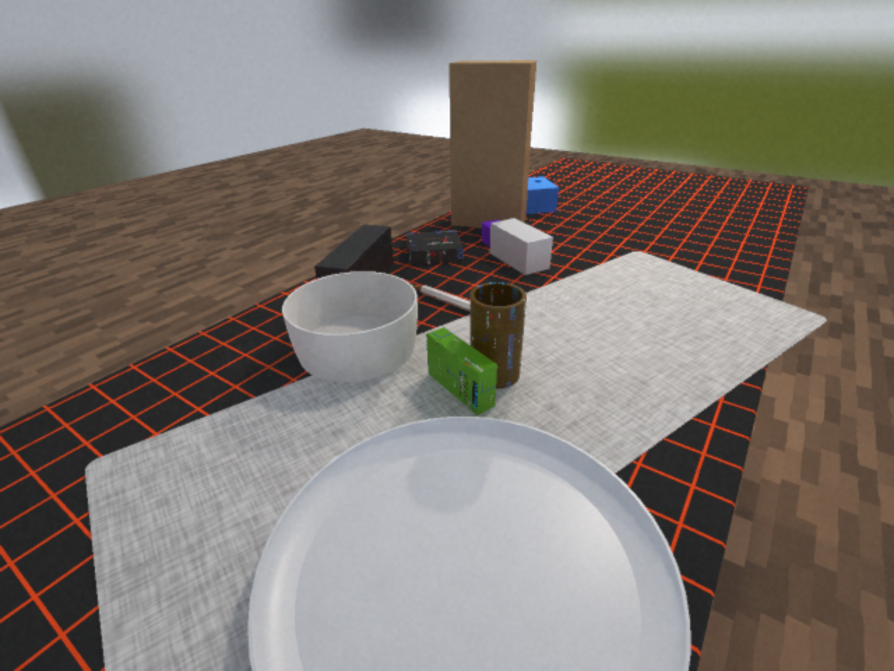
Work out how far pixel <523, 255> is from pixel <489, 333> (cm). 24.9
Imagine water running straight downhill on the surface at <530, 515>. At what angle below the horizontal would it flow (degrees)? 0
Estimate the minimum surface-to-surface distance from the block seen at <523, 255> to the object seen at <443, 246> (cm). 4.1
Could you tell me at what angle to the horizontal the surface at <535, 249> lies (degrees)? 89
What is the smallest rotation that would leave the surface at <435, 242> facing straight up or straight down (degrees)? 1
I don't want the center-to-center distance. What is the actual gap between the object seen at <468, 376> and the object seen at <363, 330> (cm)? 2.4
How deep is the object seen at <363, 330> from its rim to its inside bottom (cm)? 5.0
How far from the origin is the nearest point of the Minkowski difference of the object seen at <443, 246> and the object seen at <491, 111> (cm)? 7.3
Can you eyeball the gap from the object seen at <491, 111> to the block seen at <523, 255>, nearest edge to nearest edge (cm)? 6.9
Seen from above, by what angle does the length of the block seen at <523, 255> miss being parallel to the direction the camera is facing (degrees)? 28
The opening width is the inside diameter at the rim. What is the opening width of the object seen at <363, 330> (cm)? 12.2
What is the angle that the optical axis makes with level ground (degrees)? 32
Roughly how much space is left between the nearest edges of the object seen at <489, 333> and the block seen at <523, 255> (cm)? 19.5
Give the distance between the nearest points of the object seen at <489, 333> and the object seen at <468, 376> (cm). 0.7
